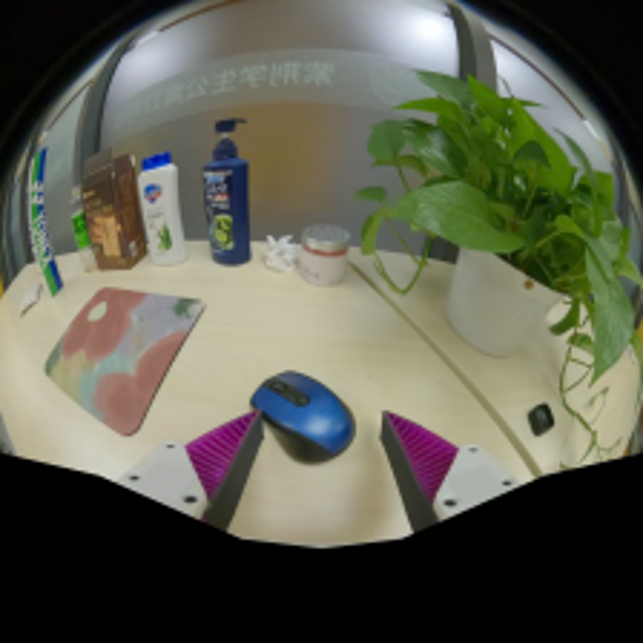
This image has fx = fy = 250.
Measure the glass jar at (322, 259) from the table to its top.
It's 70 mm tall.
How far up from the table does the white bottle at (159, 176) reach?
I'd say 190 mm.
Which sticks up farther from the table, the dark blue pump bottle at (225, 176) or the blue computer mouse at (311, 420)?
It's the dark blue pump bottle.
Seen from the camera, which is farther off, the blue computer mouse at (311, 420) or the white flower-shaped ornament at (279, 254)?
The white flower-shaped ornament lies farther out.
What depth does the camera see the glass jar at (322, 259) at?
I'd estimate 336 mm.
